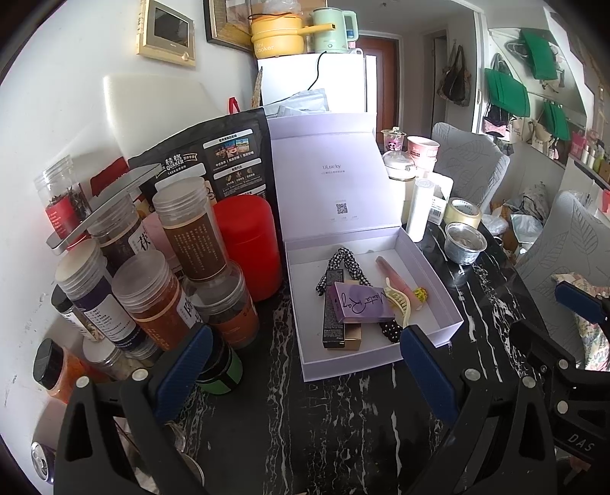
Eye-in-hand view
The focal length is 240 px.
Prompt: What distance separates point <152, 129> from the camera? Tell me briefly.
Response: Point <152, 129> has a depth from the camera of 31.4cm.

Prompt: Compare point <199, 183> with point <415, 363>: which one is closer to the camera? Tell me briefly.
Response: Of point <199, 183> and point <415, 363>, the lower depth value goes to point <415, 363>.

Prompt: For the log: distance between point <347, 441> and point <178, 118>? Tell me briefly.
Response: The actual distance between point <347, 441> and point <178, 118> is close to 62.8cm.

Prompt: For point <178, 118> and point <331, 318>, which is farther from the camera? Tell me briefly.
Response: Of the two, point <178, 118> and point <331, 318>, the farther is point <178, 118>.

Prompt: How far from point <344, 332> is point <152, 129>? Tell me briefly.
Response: Point <152, 129> and point <344, 332> are 46.6cm apart.

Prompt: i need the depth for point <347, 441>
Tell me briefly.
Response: In camera coordinates, point <347, 441> has a depth of 21.0cm.

